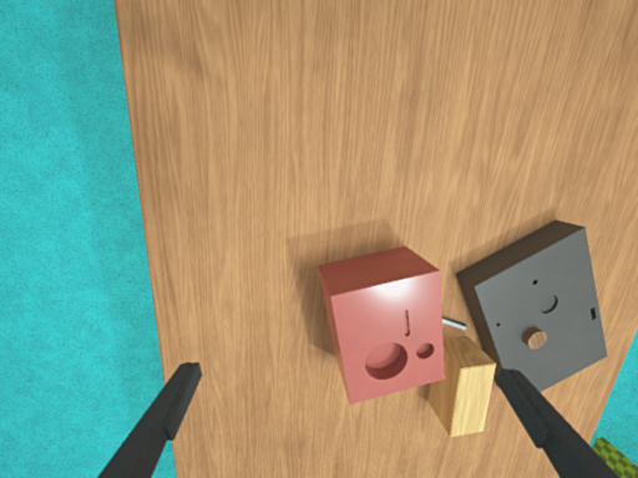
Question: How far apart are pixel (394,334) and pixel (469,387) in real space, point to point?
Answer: 132 millimeters.

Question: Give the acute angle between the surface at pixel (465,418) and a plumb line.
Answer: 90 degrees.

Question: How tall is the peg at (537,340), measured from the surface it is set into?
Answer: 9 millimeters.

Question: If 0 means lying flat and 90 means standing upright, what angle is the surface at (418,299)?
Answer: 0 degrees.

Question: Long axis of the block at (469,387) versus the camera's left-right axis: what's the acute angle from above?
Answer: 89 degrees.

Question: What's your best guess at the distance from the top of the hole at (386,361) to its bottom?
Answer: 15 millimeters.

